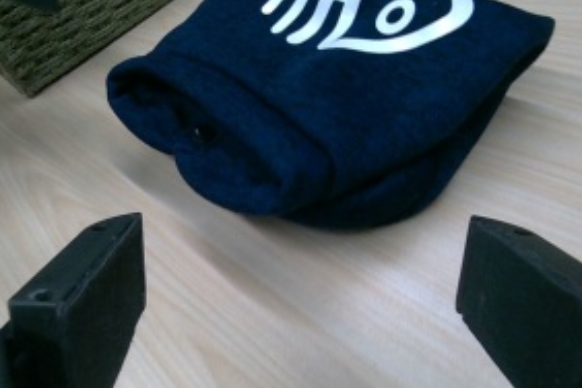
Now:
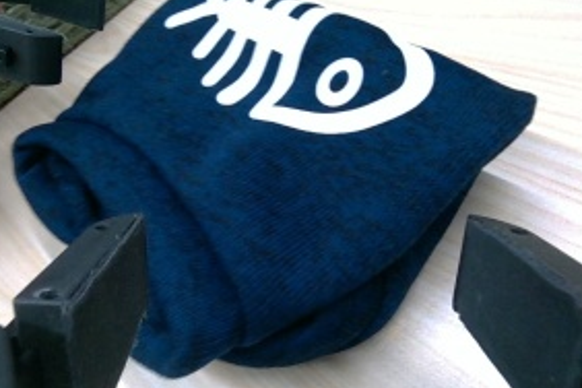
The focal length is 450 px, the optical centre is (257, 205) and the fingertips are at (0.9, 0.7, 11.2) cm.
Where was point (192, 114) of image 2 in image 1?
[267, 49]
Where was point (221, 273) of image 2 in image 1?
[310, 139]
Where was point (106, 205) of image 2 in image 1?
[205, 104]
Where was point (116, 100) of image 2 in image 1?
[199, 41]
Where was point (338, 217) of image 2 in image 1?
[401, 105]
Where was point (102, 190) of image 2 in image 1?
[201, 94]
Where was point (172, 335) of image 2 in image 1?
[277, 176]
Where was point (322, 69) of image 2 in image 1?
[380, 8]
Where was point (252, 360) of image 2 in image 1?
[330, 216]
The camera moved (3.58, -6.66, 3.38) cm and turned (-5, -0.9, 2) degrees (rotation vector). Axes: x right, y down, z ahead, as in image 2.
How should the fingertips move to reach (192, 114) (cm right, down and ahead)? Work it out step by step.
In image 1: (267, 49)
Lens distortion: small
Corrected for the turn = (267, 49) rotated by (5, 0.9, -2) degrees = (268, 3)
Disparity in y = 3 − 114 = -111 px
Pixels from centre = 3 − 205 = -202 px
Depth = (focal length × move down − pixels from centre × move ahead) / disparity = (450 × (-6.66) − (-202) × 3.38) / (-111) = (-2997 − (-682.76)) / (-111) = -2314.24 / (-111) = 20.8 cm
Right of the camera = (x − centre x) × depth / focal length = (192 − 257) × 20.8 / 450 = -3.0 cm
Down from the camera = (y − centre y) × depth / focal length = (114 − 205) × 20.8 / 450 = -4.2 cm
From the fingertips = (right, down, depth) − fingertips = (-3.0, -4.2, 20.8) − (0.9, 0.7, 11.2) = (-3.9, -4.9, 9.6) cm
Between the fingers? no
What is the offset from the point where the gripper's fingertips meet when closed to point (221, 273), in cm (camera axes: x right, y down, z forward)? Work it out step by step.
In image 1: (310, 139)
Lens distortion: small
Corrected for the turn = (310, 139) rotated by (5, 0.9, -2) degrees = (315, 96)
Disparity in y = 96 − 273 = -177 px
Pixels from centre = 96 − 205 = -109 px
Depth = (focal length × move down − pixels from centre × move ahead) / disparity = (450 × (-6.66) − (-109) × 3.38) / (-177) = (-2997 − (-368.42)) / (-177) = -2628.58 / (-177) = 14.9 cm
Right of the camera = (x − centre x) × depth / focal length = (221 − 257) × 14.9 / 450 = -1.2 cm
Down from the camera = (y − centre y) × depth / focal length = (273 − 205) × 14.9 / 450 = 2.3 cm
From the fingertips = (right, down, depth) − fingertips = (-1.2, 2.3, 14.9) − (0.9, 0.7, 11.2) = (-2.1, 1.6, 3.7) cm
Between the fingers? no
